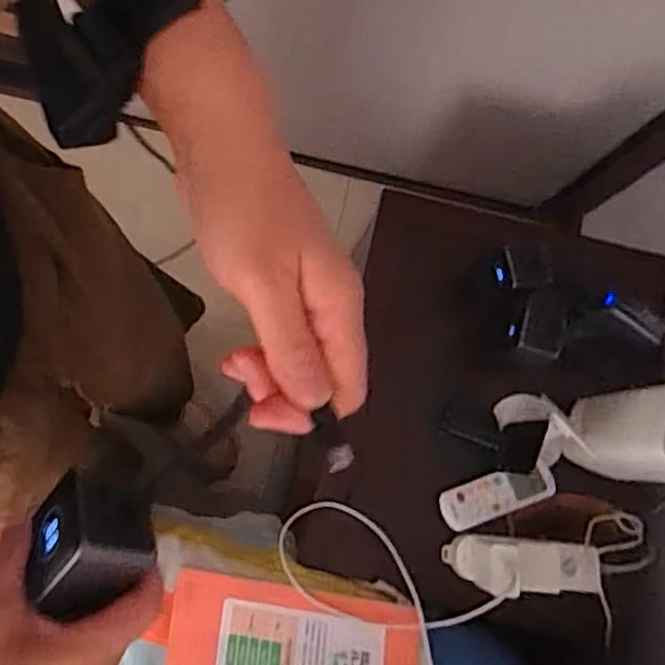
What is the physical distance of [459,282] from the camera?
0.926 m

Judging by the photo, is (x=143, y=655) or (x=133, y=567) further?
(x=143, y=655)

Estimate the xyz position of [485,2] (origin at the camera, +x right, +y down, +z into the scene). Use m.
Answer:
(0.200, -0.452, 0.928)

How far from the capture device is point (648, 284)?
3.254ft

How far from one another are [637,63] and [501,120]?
8.66 inches

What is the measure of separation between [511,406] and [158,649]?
531 mm

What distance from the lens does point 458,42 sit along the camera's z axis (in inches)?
39.80

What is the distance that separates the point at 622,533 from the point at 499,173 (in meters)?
0.707

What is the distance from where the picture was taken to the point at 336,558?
0.867 metres

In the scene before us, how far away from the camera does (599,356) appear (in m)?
0.934

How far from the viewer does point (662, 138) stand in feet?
3.813

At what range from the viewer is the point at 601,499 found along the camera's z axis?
0.928 meters

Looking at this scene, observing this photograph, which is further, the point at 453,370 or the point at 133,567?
the point at 453,370

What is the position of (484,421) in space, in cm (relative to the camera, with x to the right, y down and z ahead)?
(18.3, 11.0, 91.6)

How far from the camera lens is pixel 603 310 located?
868mm

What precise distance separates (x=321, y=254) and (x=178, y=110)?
8.8cm

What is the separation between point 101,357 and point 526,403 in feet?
1.791

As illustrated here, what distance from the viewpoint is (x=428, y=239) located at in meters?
0.921

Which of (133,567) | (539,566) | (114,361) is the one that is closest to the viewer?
(133,567)

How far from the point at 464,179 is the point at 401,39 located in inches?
17.24

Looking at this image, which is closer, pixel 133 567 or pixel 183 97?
pixel 183 97

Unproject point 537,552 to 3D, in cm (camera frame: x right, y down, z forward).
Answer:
(23.1, 25.7, 87.5)

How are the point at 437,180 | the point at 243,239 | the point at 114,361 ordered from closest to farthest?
the point at 243,239, the point at 114,361, the point at 437,180
